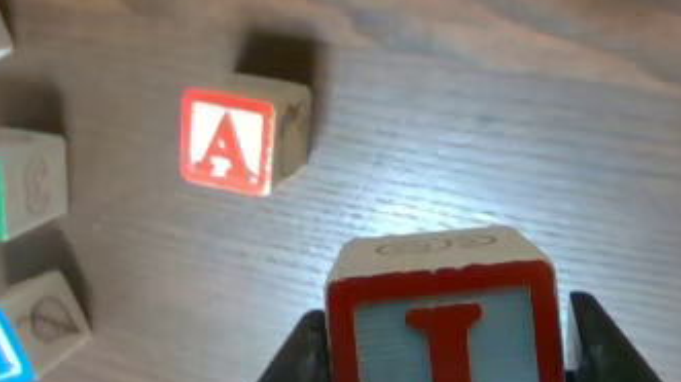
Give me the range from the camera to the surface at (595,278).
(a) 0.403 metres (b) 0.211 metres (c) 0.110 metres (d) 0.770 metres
(b)
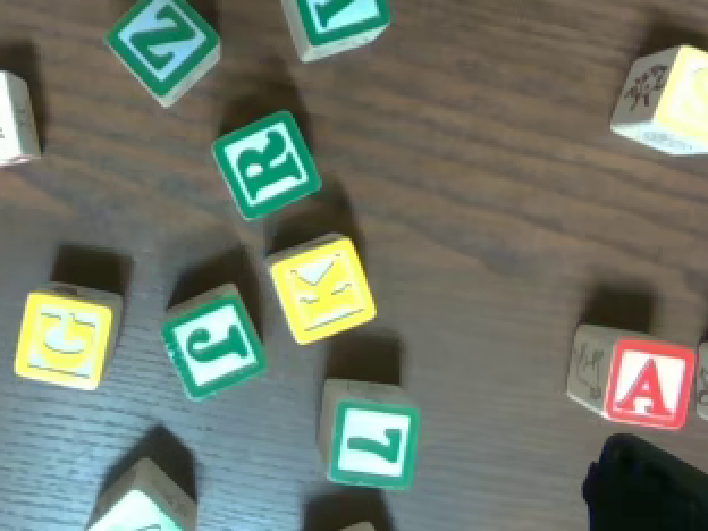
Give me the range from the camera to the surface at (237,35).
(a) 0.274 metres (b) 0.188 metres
(a)
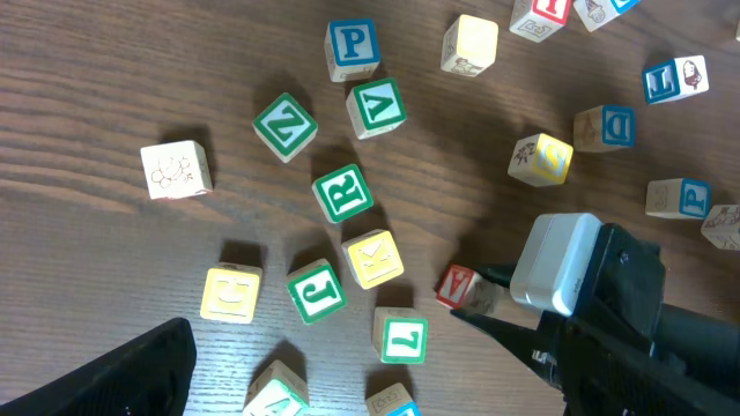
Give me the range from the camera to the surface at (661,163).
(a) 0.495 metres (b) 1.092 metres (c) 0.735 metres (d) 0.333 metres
(d)
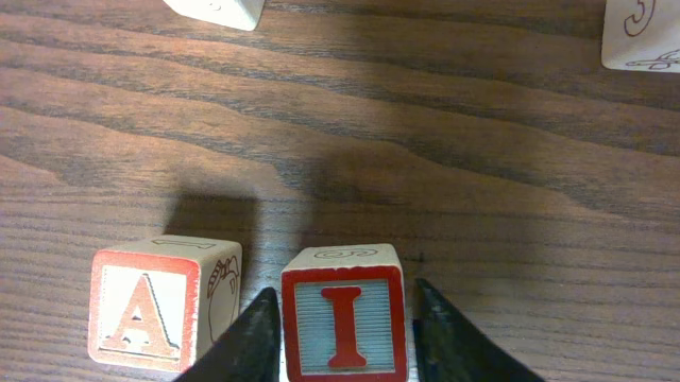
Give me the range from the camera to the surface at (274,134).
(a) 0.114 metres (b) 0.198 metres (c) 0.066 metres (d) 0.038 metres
(a)
